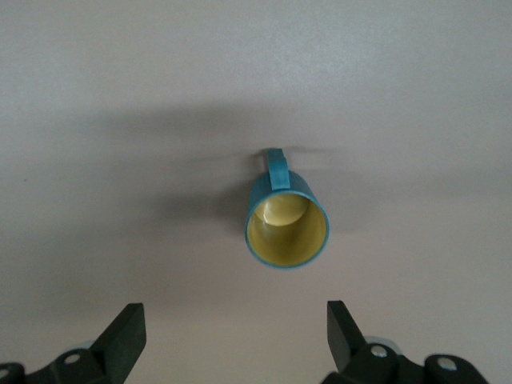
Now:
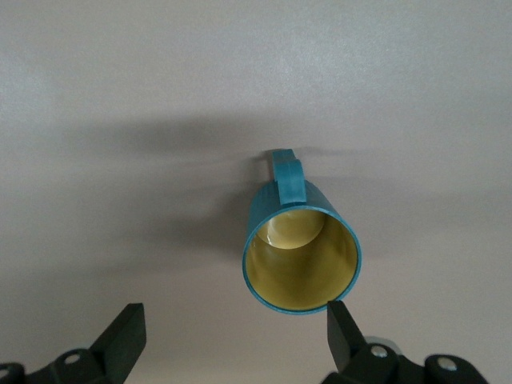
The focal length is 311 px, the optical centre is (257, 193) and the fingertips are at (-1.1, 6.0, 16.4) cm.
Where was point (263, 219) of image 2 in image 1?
[260, 199]
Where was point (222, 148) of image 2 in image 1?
[229, 146]
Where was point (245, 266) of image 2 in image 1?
[247, 233]
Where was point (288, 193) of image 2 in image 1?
[277, 181]
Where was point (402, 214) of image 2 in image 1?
[368, 197]
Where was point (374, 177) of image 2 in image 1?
[346, 169]
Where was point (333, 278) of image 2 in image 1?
[311, 244]
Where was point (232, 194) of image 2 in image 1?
[236, 182]
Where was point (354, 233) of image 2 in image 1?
[324, 211]
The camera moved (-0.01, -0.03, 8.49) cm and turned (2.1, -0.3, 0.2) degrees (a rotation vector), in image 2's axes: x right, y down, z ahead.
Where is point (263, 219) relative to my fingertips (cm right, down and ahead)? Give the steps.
In image 1: (260, 199)
Lens distortion: small
With the camera's turn undone = (260, 199) rotated by (-2.1, 0.3, -0.2) degrees = (262, 210)
Parallax in y = 210 − 219 = -9 px, too small to triangulate
Depth by eye ≈ 20.4 cm
Right of the camera = (x − centre x) × depth ÷ focal length = (263 − 257) × 20.4 ÷ 311 = 0.4 cm
Down from the camera = (y − centre y) × depth ÷ focal length = (219 − 193) × 20.4 ÷ 311 = 1.7 cm
From the fingertips = (right, down, depth) − fingertips = (0.4, 1.7, 20.4) − (-1.1, 6.0, 16.4) = (1.5, -4.3, 4.0) cm
Would closing now pinch that exact spot? no
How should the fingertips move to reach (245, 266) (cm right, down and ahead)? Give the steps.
In image 1: (247, 233)
Lens distortion: small
With the camera's turn undone = (247, 233) rotated by (-2.1, 0.3, -0.2) degrees = (249, 245)
Parallax in y = 245 − 266 = -21 px
Pixels from centre = 245 − 193 = 52 px
Depth = (focal length × move down − pixels from centre × move ahead) ÷ parallax = (311 × (-0.03) − 52 × 8.49) ÷ (-21) = (-9.33 − 441.48) ÷ (-21) = -450.81 ÷ (-21) = 21.5 cm
Right of the camera = (x − centre x) × depth ÷ focal length = (245 − 257) × 21.5 ÷ 311 = -0.8 cm
Down from the camera = (y − centre y) × depth ÷ focal length = (266 − 193) × 21.5 ÷ 311 = 5.0 cm
From the fingertips = (right, down, depth) − fingertips = (-0.8, 5.0, 21.5) − (-1.1, 6.0, 16.4) = (0.3, -1.0, 5.1) cm
Would closing now pinch that exact spot? no
